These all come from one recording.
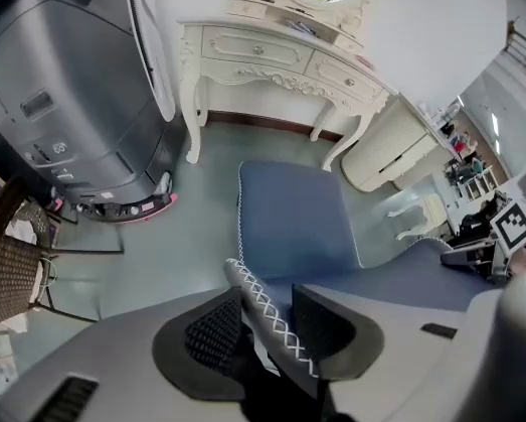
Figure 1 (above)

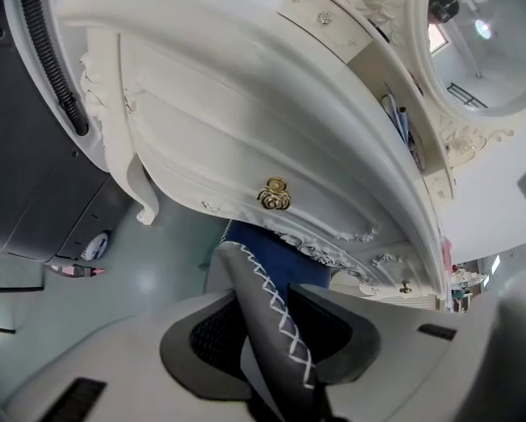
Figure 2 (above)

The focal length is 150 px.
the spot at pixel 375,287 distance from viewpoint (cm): 35
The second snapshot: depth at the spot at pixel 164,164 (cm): 16
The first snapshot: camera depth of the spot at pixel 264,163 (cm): 50
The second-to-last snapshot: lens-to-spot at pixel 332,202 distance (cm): 50
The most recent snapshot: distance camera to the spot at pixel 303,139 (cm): 9
